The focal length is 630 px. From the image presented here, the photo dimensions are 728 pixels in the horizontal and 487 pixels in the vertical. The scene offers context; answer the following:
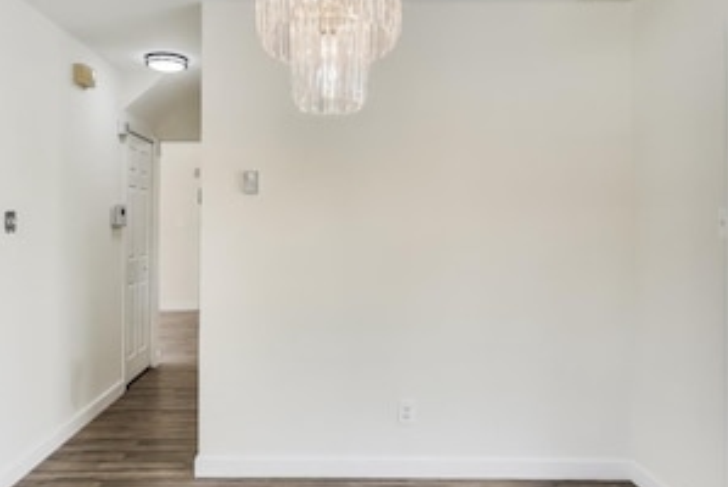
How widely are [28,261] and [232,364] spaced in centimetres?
133

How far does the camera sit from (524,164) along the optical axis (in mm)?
3659

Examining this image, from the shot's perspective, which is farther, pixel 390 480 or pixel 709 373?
pixel 390 480

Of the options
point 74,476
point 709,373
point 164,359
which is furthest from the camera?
point 164,359

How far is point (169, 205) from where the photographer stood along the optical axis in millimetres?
10921

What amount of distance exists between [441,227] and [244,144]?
120cm

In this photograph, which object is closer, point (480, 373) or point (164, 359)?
point (480, 373)

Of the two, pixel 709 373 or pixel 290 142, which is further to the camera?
pixel 290 142

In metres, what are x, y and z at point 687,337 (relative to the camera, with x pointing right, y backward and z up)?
(1.53, -3.10, -0.46)

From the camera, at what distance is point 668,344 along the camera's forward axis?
10.7ft

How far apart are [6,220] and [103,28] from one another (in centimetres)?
142

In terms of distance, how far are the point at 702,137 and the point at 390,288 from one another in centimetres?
167

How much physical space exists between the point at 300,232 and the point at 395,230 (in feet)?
1.76

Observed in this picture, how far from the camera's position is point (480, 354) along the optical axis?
3626 mm

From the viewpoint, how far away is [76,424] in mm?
4200

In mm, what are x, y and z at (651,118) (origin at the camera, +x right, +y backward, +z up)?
(1485, -3464, 642)

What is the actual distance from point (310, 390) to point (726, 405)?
2.03 meters

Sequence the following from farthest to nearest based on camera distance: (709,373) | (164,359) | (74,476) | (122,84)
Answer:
(164,359) → (122,84) → (74,476) → (709,373)

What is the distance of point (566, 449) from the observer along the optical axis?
11.9ft

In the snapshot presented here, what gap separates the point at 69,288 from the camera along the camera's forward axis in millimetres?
4139

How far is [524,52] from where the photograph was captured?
12.1 ft

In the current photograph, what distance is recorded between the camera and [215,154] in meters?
3.54

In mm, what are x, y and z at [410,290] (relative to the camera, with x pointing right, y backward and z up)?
(249, -3614, -280)
